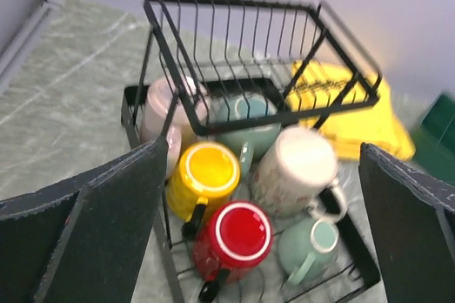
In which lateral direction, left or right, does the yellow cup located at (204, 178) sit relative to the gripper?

Left

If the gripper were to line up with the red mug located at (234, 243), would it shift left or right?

Left

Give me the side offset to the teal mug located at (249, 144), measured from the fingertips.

Left by 38mm

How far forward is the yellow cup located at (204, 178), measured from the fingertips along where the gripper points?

Approx. 128mm

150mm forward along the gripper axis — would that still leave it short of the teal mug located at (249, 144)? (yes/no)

Yes

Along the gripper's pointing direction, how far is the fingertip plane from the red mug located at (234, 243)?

Approx. 51mm

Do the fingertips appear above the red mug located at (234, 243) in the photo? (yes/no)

Yes

